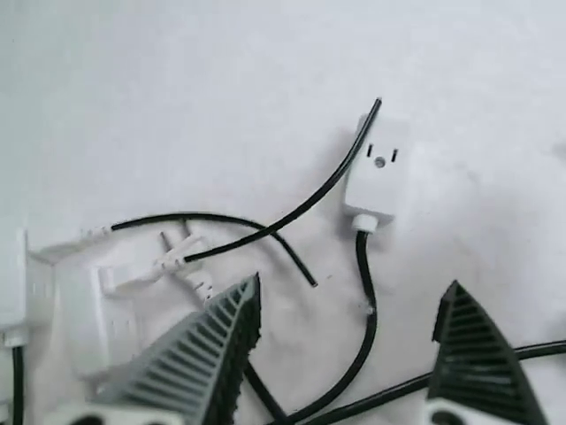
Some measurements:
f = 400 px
<question>Which lies at a shorter distance from the camera: pixel (338, 397) or pixel (296, 62)?</question>
<answer>Pixel (338, 397).</answer>
<question>Can you measure the small white two-prong plug at (187, 249) to the white outlet socket at (379, 169)? I need it in millimeters.</question>
<answer>104 millimeters.</answer>
<question>How far does the white outlet socket at (379, 169) lie from the point of view of this shot? I need it in millimeters.</question>
<answer>191 millimeters.</answer>
<question>Please give distance of pixel (200, 139) from pixel (125, 73). I need it in millimeters.</question>
<answer>69 millimeters.</answer>
<question>In the actual world, pixel (338, 397) is how far from pixel (296, 62)? I need it in millimeters.</question>
<answer>181 millimeters.</answer>
